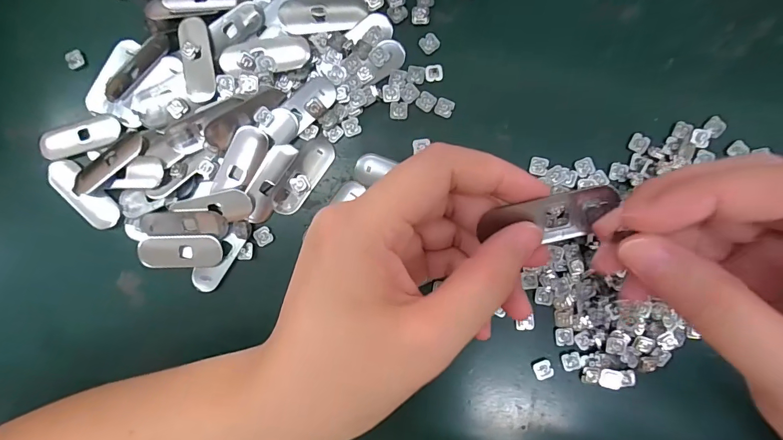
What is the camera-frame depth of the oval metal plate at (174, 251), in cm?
23.6
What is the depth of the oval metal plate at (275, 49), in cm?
22.7
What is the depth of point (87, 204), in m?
0.23
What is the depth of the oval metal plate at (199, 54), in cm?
23.0
